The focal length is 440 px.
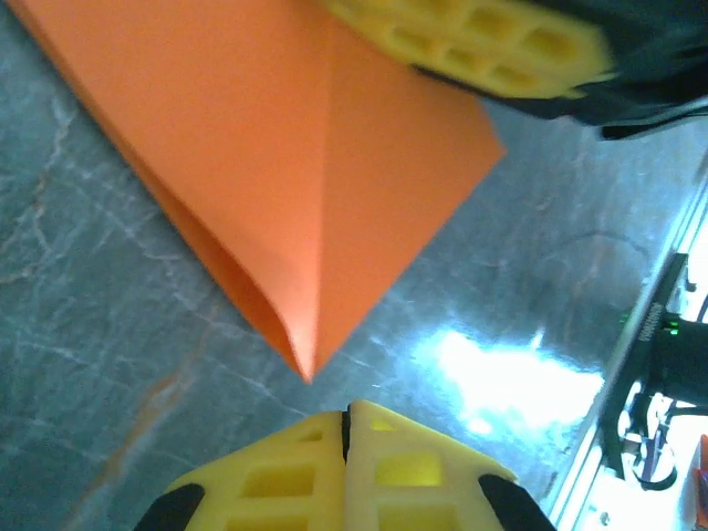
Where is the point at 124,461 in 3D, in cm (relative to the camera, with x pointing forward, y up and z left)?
(7.6, -3.5, 4.0)

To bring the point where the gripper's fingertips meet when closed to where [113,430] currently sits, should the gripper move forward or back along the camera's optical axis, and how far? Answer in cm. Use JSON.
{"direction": "back", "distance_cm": 1.9}

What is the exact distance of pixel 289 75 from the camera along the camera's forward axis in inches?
3.44

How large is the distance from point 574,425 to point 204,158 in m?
0.26

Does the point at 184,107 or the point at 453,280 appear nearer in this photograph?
the point at 184,107

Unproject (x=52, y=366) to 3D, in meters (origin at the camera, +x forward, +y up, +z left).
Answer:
(0.067, -0.016, 0.046)

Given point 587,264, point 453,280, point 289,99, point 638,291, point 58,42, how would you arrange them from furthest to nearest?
point 638,291, point 587,264, point 453,280, point 289,99, point 58,42

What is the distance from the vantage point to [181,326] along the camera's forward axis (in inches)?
3.18

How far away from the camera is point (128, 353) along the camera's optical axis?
2.94 inches

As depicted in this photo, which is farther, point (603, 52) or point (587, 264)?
point (587, 264)

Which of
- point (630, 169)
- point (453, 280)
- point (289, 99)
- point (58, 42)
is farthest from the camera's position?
point (630, 169)

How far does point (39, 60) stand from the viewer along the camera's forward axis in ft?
0.20

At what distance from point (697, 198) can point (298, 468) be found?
52.2cm

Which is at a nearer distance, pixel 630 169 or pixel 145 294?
pixel 145 294

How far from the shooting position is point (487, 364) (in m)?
0.17

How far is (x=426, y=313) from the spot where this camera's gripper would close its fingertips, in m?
0.05

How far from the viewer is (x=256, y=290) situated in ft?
0.29

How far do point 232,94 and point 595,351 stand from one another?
10.19 inches

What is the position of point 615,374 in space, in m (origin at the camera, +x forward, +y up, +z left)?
(0.297, -0.074, -0.184)

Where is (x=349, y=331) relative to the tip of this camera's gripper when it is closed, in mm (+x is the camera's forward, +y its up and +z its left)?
(17, 18, 1)

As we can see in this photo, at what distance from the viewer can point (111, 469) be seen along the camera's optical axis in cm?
7.5

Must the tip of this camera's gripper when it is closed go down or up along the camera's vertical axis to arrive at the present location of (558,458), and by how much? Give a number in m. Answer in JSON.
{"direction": "down", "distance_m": 0.069}

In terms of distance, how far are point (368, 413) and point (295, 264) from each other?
33 millimetres

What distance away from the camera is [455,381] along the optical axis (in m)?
0.15

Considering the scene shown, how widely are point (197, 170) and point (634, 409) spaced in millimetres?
341

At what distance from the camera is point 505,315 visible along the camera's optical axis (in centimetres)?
17.1

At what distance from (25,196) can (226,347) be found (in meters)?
0.04
